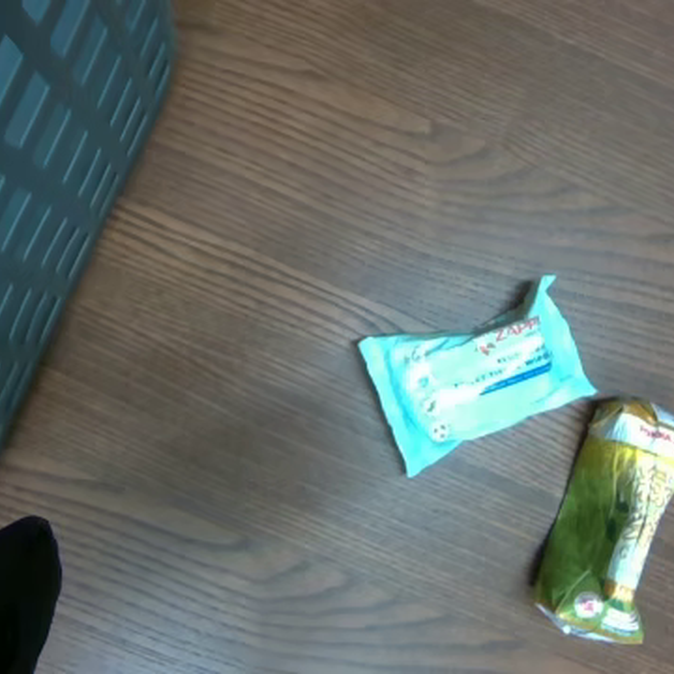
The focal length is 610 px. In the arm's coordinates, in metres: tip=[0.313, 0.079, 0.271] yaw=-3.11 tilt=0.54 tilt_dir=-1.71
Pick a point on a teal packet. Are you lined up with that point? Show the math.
Teal packet: at (463, 382)
Where the gripper would land: (318, 429)
Offset right in the picture ≈ 0.082 m
Offset up in the picture ≈ 0.028 m
Picture right, in the arm's axes = (cos(yaw), sin(yaw)) = (cos(-3.11), sin(-3.11)) = (-1.000, -0.032)
Picture up, in the arm's axes = (-sin(yaw), cos(yaw)) = (0.032, -1.000)
Move = offset right · picture right + offset up · picture up = 0.082 · (-1.000, -0.032) + 0.028 · (0.032, -1.000) = (-0.081, -0.031) m
Target = tip + move = (0.313, 0.079) + (-0.081, -0.031) = (0.232, 0.048) m
Length of the move = √((-0.081)² + (-0.031)²) = 0.087 m
Lined up (within 0.02 m)? 0.087 ≥ 0.02, so no
